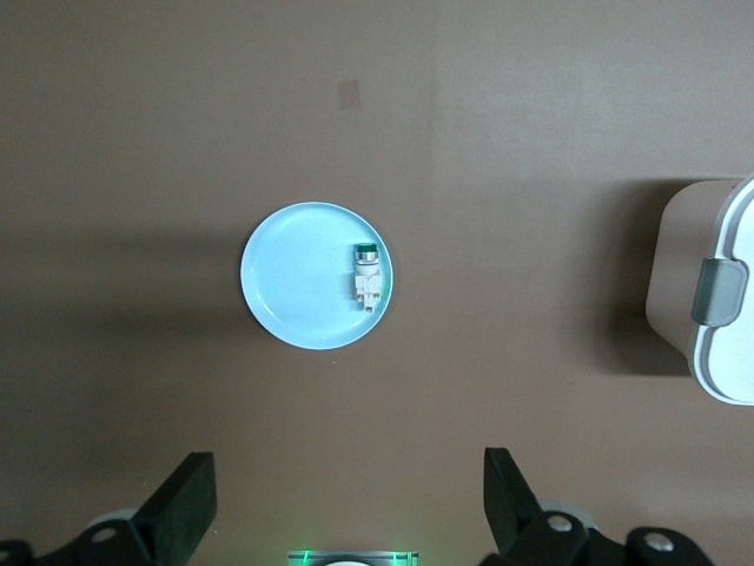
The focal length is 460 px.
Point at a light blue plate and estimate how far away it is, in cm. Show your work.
Pixel: (297, 262)
Edges: (263, 222), (370, 329)
Size in pixels = sqrt((370 - 263)**2 + (329 - 222)**2) = 151 px
Real size ~ 18.6 cm
Depth = focal length * real size / size in pixels = 460 * 18.6 / 151 = 56.7 cm
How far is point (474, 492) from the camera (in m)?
0.661
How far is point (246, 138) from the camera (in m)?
0.530
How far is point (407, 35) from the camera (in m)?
0.504
